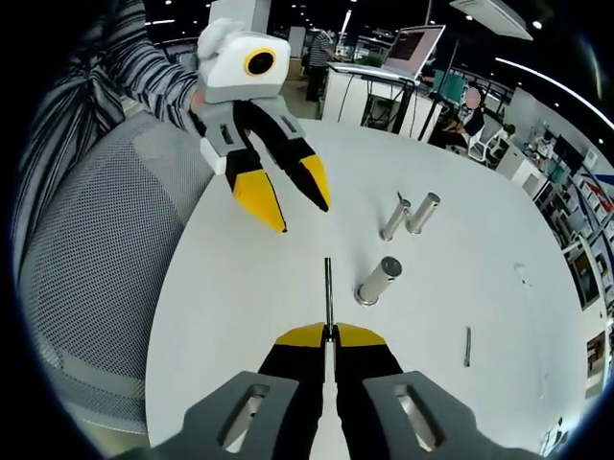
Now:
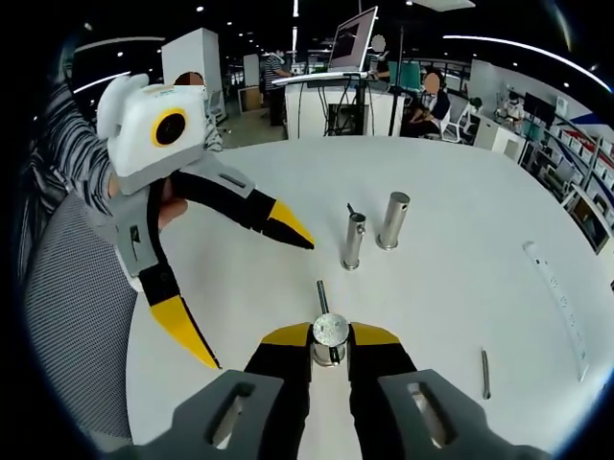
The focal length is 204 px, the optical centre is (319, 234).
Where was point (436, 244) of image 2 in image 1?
[448, 241]
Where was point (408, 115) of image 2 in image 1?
[441, 123]
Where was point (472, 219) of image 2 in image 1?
[479, 231]
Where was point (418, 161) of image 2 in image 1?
[446, 172]
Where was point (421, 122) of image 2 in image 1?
[452, 132]
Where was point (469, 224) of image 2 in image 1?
[476, 234]
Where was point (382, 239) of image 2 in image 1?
[411, 224]
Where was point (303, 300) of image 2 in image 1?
[350, 255]
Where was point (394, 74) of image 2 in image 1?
[439, 82]
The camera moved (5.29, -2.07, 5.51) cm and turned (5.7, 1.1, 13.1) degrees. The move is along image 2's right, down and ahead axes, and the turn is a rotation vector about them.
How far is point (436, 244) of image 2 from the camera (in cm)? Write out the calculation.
Same point in image 1: (448, 241)
Lens distortion: too large to triangulate
Depth ≈ 21.9 cm
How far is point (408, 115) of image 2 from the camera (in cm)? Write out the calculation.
Same point in image 1: (441, 123)
Lens distortion: too large to triangulate
Depth ≈ 181.9 cm
